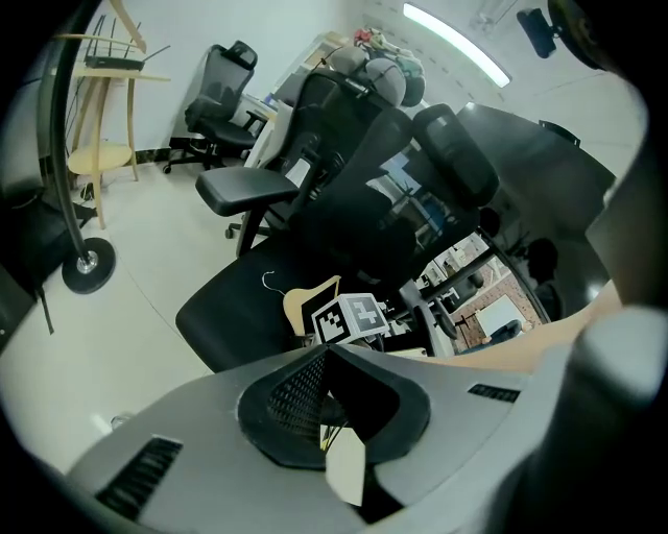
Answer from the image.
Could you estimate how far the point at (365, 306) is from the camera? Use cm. roughly 22.2 centimetres
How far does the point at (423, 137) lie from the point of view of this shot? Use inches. roughly 14.5 inches
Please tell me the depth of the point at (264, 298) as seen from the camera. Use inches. roughly 13.0 inches
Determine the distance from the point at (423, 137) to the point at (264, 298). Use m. roughly 0.636 metres
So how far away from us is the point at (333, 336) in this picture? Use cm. roughly 20.0 centimetres
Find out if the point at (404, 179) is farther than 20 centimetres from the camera yes
